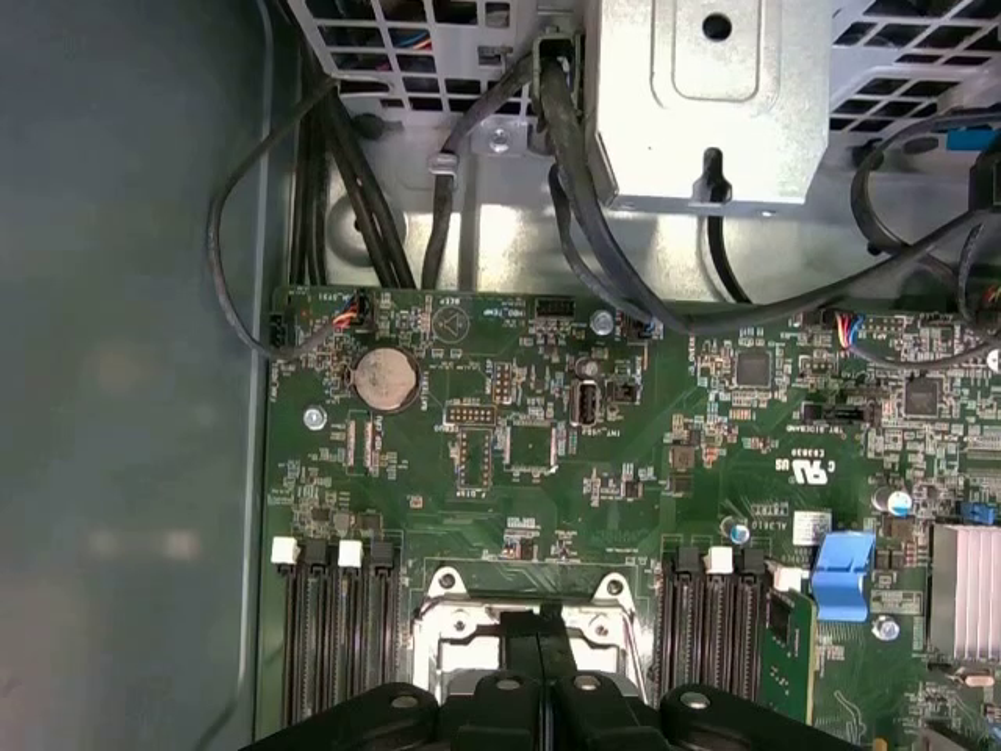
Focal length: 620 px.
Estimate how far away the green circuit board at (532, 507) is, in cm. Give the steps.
True size ≈ 22.5 cm
Endpoints: (265, 488), (928, 537)
Size in pixels = √((928 - 265)² + (537 - 488)²) = 665 px
Distance from the camera = focal length · true size / size in pixels = 620 · 22.5 / 665 = 21.0 cm
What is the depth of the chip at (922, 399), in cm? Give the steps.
True size ≈ 1.3 cm
Endpoints: (922, 377), (922, 416)
Size in pixels = 416 - 377 = 39 px
Distance from the camera = focal length · true size / size in pixels = 620 · 1.3 / 39 = 20.7 cm
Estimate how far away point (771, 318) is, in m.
0.20
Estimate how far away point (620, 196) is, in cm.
12.8
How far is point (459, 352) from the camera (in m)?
0.21
